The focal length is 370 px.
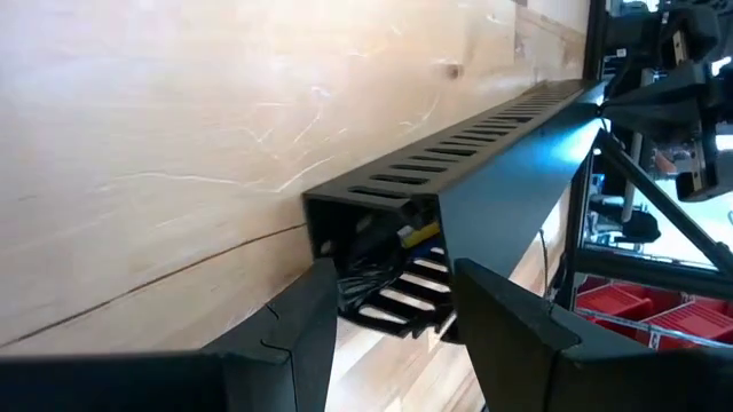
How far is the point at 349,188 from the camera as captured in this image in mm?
131

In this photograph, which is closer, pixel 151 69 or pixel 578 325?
pixel 578 325

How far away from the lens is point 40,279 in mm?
76

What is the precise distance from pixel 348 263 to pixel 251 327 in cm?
8.0

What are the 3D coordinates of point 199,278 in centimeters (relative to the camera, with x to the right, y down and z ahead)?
(-4.9, 2.0, 10.5)

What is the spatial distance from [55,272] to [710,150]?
1.540ft

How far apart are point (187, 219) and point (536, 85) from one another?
365 millimetres

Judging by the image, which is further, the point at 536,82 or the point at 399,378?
the point at 536,82

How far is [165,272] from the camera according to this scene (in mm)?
97

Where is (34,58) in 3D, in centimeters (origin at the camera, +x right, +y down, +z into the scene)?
(-6.5, -2.9, 7.1)

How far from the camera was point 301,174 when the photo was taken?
13.1 cm

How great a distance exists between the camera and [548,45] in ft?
1.248

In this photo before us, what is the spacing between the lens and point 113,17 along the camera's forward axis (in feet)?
0.263

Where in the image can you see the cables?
(418,234)

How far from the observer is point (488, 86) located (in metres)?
0.264

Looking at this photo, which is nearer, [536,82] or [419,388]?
[419,388]

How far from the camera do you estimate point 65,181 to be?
77 mm

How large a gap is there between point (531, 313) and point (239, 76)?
0.097 m
